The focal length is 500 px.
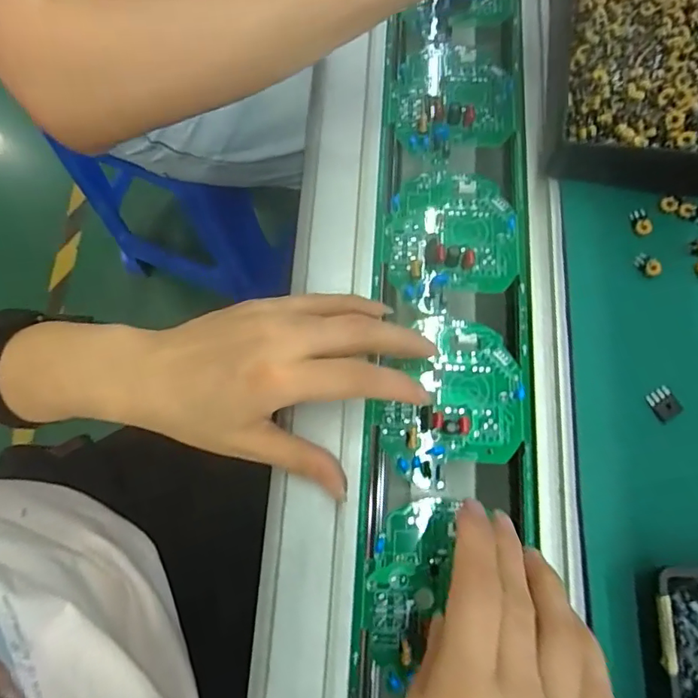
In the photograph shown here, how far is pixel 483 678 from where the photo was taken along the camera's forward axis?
172 millimetres

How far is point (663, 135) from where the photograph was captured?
289 mm

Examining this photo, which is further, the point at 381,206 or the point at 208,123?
the point at 208,123

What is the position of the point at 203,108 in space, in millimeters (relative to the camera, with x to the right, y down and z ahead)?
(-87, -143, 300)

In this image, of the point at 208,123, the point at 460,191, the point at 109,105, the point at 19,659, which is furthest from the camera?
the point at 208,123

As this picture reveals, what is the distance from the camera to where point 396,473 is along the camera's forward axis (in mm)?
281

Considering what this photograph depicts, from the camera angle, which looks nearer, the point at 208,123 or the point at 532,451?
the point at 532,451

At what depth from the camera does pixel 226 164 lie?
1.925 ft

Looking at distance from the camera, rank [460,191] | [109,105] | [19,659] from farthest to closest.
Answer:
1. [460,191]
2. [109,105]
3. [19,659]

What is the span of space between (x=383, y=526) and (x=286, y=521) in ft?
0.17

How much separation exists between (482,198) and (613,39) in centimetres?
12.6

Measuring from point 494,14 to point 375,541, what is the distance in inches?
14.65

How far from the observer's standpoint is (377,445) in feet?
0.94

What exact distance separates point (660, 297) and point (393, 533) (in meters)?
0.21

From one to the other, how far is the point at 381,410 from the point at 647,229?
19.3 centimetres

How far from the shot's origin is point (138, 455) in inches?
19.68

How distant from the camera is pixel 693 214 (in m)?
0.30

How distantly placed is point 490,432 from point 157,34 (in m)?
0.27

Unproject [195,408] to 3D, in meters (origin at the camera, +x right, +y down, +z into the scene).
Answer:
(-0.076, 0.030, 0.251)

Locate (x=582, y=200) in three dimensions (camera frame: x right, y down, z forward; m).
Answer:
(0.145, -0.092, 0.313)

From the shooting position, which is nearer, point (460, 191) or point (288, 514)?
point (288, 514)

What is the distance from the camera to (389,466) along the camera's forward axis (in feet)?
0.93

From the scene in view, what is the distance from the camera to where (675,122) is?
28.6cm
